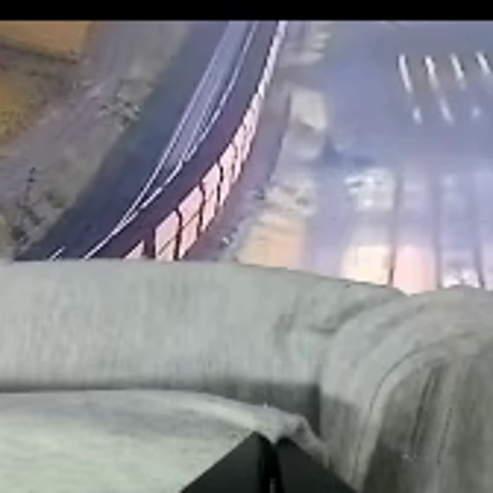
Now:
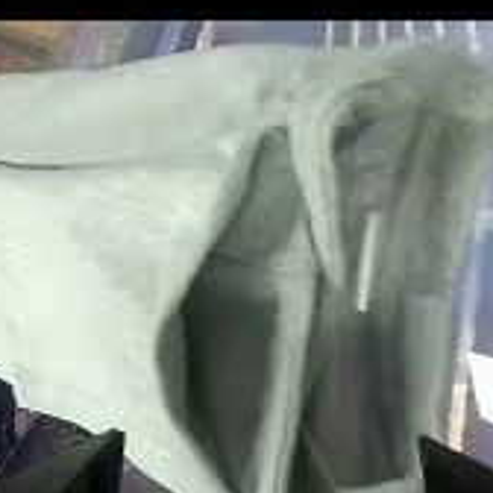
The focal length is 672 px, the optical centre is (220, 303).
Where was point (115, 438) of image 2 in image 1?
on the gripper
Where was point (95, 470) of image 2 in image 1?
on the gripper
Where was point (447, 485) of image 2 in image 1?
on the gripper
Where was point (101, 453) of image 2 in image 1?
on the gripper
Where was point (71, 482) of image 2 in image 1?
on the gripper
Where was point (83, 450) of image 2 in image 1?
on the gripper
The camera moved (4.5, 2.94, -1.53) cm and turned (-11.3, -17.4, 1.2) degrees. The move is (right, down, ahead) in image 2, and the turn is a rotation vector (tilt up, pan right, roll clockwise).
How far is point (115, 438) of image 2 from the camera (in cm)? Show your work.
In image 1: it moves with the camera, so can't triangulate
Estimated depth ≈ 18.8 cm
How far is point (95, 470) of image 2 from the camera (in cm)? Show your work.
In image 1: it moves with the camera, so can't triangulate
Estimated depth ≈ 16.8 cm
